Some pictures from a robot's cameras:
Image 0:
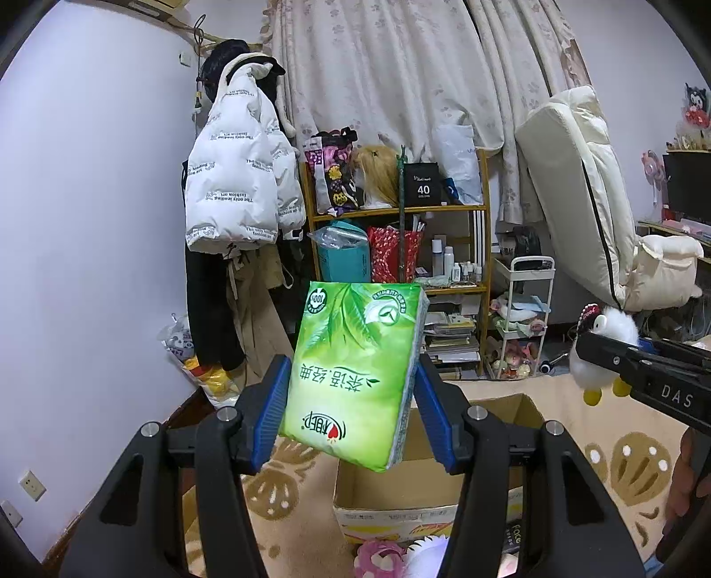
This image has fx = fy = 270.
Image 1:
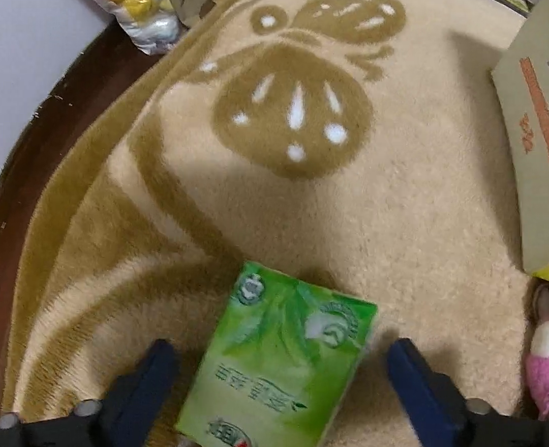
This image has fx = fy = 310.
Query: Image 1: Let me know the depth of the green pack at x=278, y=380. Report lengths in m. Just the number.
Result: 0.091
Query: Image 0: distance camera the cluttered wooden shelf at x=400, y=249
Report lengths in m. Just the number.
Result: 0.959
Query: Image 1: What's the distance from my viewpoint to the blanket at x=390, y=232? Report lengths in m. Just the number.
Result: 0.133
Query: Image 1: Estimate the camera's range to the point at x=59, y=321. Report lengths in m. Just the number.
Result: 0.130
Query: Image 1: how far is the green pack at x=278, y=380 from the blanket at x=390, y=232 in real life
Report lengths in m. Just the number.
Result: 0.080
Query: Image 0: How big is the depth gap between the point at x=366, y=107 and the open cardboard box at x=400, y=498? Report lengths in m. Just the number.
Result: 0.742
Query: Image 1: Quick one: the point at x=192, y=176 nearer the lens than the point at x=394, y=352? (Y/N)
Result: N
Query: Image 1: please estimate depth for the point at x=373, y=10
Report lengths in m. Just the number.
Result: 0.198
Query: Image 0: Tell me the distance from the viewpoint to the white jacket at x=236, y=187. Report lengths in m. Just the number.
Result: 0.667
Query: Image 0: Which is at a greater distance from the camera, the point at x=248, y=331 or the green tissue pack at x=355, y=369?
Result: point at x=248, y=331
